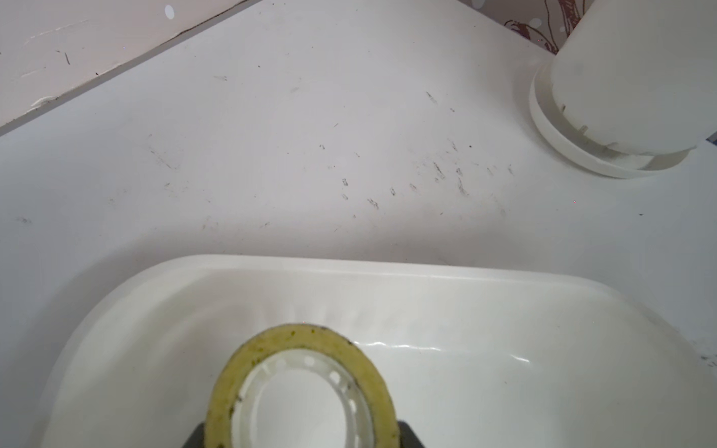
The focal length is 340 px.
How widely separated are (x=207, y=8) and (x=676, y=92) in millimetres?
381

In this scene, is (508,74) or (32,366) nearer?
(32,366)

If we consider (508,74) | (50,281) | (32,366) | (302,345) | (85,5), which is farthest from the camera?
(508,74)

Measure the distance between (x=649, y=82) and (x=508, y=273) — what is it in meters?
0.17

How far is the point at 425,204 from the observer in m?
0.25

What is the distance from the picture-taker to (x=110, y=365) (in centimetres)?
11.8

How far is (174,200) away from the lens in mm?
212

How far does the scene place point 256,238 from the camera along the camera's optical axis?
21.1 centimetres

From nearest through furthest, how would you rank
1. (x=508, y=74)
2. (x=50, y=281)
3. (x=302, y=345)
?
(x=302, y=345)
(x=50, y=281)
(x=508, y=74)

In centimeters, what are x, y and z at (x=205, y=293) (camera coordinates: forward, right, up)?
(14.3, -7.0, -2.9)

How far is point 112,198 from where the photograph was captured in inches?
8.03

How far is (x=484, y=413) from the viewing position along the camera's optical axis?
0.18 m

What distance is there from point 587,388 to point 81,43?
1.393ft

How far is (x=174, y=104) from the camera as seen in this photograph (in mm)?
253

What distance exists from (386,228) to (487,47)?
0.23m

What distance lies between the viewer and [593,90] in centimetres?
26.2

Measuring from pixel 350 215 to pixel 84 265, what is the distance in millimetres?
169

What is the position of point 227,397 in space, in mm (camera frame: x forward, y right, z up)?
(74, -31, -38)

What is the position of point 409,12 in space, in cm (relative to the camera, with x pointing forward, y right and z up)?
(36.7, 4.8, 19.9)

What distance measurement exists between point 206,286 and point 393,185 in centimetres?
15.3

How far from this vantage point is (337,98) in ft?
0.94

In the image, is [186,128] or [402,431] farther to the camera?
[186,128]

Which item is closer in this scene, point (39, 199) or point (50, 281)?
point (50, 281)
